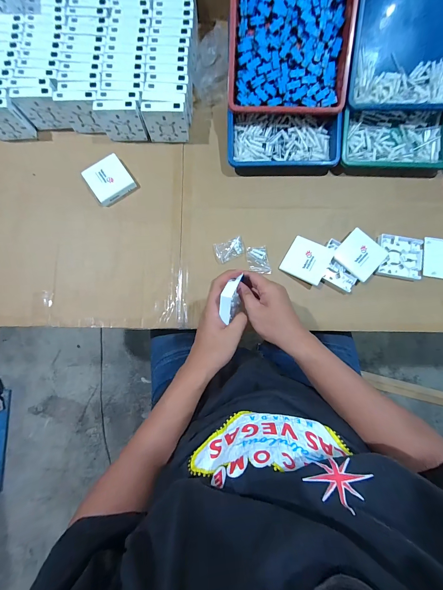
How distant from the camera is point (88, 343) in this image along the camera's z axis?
4.037ft

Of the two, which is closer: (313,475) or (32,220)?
(313,475)

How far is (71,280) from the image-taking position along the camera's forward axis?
556 mm

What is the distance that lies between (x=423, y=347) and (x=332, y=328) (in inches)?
38.13

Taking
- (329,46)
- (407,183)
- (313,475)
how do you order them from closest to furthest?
1. (313,475)
2. (329,46)
3. (407,183)

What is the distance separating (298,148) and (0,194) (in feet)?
2.171

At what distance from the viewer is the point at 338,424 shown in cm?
35.7

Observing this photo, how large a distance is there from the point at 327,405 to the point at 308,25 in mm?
692

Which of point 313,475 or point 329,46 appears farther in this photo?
point 329,46

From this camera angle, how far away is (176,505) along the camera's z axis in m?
0.239

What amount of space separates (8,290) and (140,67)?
53.4 centimetres

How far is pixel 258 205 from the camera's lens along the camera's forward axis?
22.62 inches

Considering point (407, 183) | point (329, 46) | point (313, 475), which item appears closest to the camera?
point (313, 475)

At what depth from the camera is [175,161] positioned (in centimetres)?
57.8

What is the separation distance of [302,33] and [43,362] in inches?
58.73

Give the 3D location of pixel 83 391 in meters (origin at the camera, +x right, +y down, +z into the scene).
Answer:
(-0.668, 0.467, 1.234)

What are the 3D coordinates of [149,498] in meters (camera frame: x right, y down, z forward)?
(-0.093, 0.266, 0.332)

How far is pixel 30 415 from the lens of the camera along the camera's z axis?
1.204m

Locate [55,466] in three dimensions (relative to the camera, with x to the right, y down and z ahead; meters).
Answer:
(-0.787, 0.812, 1.207)

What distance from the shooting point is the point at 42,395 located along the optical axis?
1215mm

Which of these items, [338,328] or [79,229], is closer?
[338,328]

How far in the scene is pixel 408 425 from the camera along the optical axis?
351mm

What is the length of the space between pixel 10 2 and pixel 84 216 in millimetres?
429
